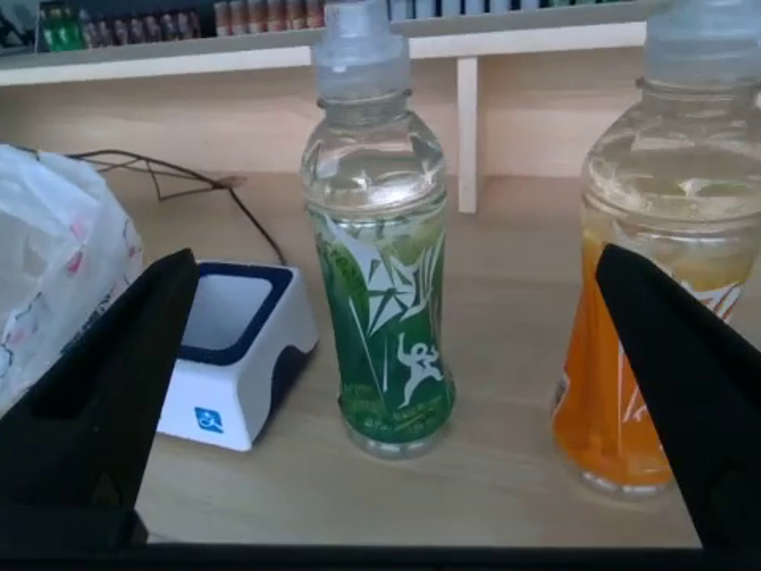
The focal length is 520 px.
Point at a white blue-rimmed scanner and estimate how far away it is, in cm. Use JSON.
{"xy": [249, 340], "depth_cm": 31.4}
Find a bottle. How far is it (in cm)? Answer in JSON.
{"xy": [373, 164], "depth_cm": 22.4}
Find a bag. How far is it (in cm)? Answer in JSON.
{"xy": [0, 246], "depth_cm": 54.8}
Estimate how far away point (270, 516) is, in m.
0.29
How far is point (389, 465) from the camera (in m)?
0.31
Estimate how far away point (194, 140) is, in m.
0.76
